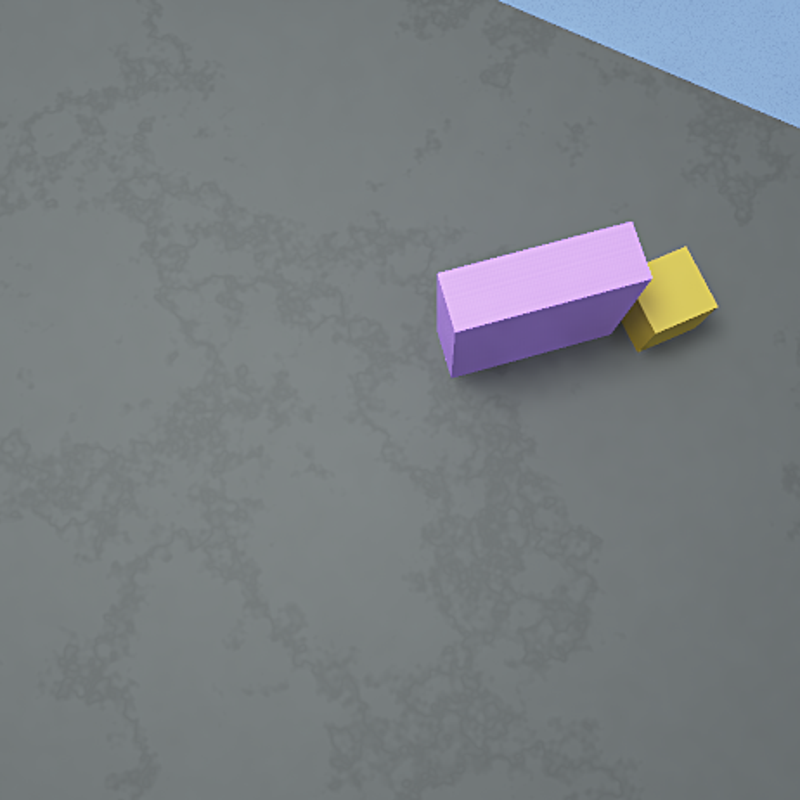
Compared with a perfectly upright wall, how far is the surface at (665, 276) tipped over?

90°

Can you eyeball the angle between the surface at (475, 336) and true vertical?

0°

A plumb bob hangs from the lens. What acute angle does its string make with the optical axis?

13°

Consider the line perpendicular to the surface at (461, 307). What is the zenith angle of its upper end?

0°

